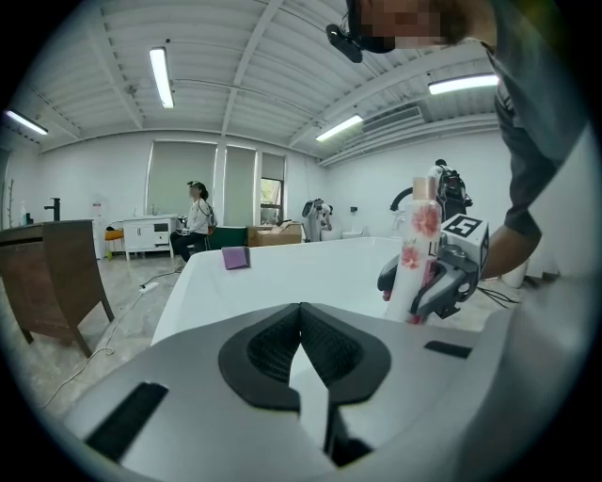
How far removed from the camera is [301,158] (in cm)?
385.1

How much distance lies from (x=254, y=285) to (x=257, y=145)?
366.5cm

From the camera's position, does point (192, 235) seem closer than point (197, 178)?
Yes

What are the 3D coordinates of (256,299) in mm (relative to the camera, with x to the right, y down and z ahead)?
(-234, 331, 710)

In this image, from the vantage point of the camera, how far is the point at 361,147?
9.247ft

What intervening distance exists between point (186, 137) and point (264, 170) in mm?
2047

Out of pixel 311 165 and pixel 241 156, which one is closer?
pixel 241 156

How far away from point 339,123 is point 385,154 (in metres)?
1.451

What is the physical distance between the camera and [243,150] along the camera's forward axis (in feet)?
9.872

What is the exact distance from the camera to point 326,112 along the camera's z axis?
2.080 meters

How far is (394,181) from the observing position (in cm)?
270.1

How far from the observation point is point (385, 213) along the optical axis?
2959 mm

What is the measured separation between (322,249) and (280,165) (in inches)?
137.07

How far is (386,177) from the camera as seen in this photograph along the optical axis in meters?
2.847

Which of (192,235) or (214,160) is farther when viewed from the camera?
(214,160)

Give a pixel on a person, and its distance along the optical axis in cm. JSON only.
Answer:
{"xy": [199, 214], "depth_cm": 173.3}

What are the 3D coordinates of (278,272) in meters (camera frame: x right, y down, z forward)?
(-0.118, 0.192, 0.785)

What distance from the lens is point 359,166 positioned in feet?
11.041
